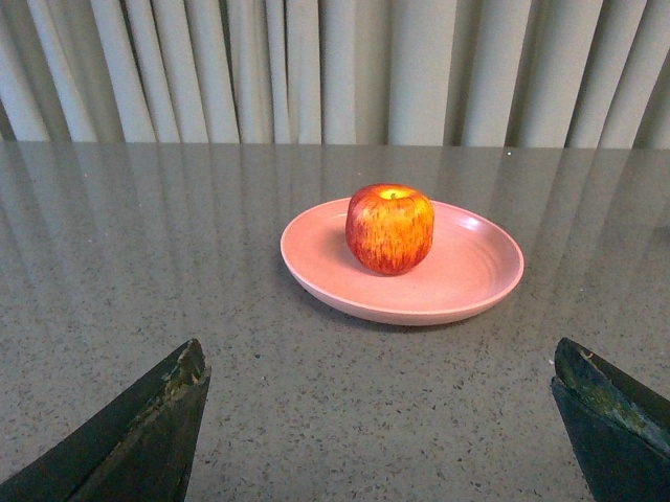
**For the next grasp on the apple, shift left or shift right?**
Right

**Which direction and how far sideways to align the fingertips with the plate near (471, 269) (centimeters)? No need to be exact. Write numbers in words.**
Right by eleven centimetres

